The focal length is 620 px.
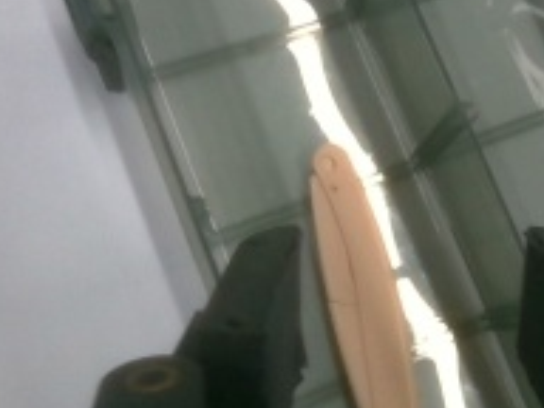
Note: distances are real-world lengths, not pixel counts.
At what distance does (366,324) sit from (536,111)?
8.4 centimetres

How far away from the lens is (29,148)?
172 millimetres

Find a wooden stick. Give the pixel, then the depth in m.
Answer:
[364, 293], 0.154 m

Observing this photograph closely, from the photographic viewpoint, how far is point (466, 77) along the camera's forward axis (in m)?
0.179

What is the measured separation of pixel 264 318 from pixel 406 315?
0.097m

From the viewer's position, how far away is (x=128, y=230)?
0.550ft

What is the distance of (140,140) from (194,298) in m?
0.045

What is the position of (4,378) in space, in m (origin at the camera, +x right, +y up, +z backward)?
(-0.065, -0.043, -0.160)

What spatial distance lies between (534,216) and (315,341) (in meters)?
0.073

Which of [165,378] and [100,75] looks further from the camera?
[100,75]

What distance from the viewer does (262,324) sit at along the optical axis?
0.242 ft

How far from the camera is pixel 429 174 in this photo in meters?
0.168

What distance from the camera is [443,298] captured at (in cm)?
16.3

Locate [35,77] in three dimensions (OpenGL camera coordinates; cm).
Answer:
(-6.2, 3.3, -17.6)

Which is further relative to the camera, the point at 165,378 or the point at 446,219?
the point at 446,219

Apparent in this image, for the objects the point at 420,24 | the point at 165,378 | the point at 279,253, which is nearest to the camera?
the point at 165,378

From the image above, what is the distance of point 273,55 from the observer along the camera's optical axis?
0.582ft

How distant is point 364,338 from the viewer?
15.2cm
